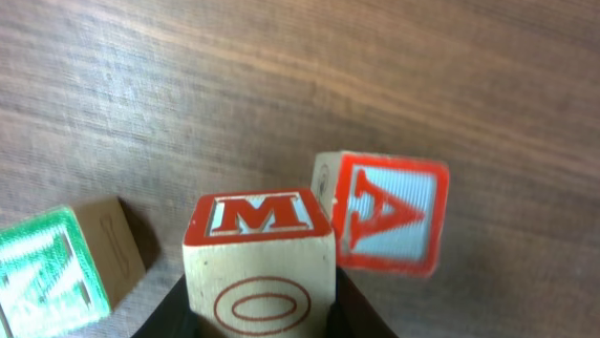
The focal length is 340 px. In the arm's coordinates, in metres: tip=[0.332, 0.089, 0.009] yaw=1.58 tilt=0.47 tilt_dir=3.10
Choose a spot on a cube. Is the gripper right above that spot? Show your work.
Cube: pixel (56, 268)
Going straight down, the gripper lands at: (261, 286)
Error right in the picture ≈ -0.052 m
Error up in the picture ≈ 0.007 m
Picture right, in the arm's axes = (cos(yaw), sin(yaw)) = (cos(1.58), sin(1.58)) = (-0.009, 1.000)
Picture up, in the arm's axes = (-sin(yaw), cos(yaw)) = (-1.000, -0.009)
Move = error right × picture right + error up × picture up = -0.052 × (-0.009, 1.000) + 0.007 × (-1.000, -0.009) = (-0.007, -0.052) m
Goal = tip + move = (0.332, 0.089) + (-0.007, -0.052) = (0.325, 0.037) m
Length of the move = √((-0.007)² + (-0.052)²) = 0.052 m
Lined up (within 0.02 m)? 0.052 ≥ 0.02, so no
